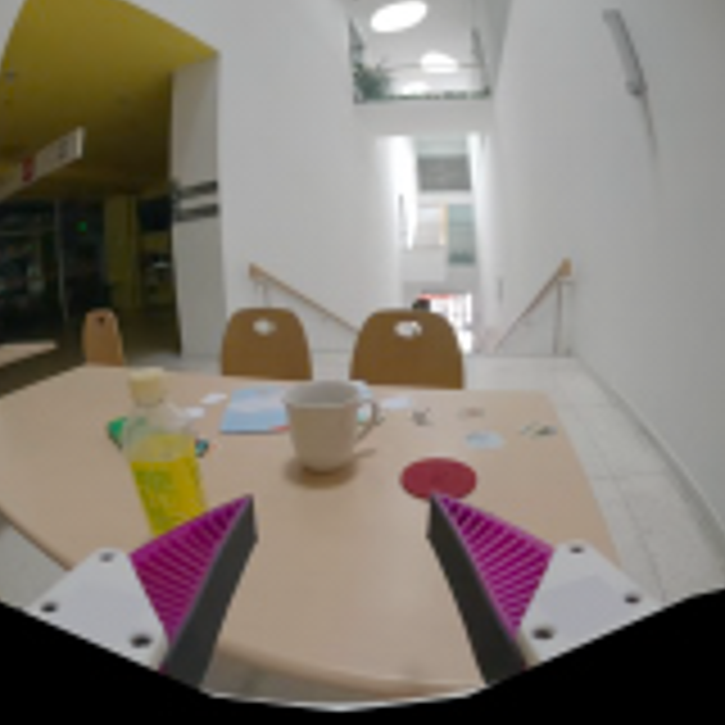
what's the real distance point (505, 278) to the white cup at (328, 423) Approximately 6.82 metres.
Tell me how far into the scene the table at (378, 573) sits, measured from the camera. Approximately 0.31 metres.
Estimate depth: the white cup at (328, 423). Approximately 0.43 metres.
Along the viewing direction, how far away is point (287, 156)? Approximately 4.40 metres.
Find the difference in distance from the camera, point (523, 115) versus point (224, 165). Approximately 0.85 metres.
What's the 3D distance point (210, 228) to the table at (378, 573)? Approximately 3.75 metres.
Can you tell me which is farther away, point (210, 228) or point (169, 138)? Point (169, 138).
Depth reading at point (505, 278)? Approximately 6.56 metres.
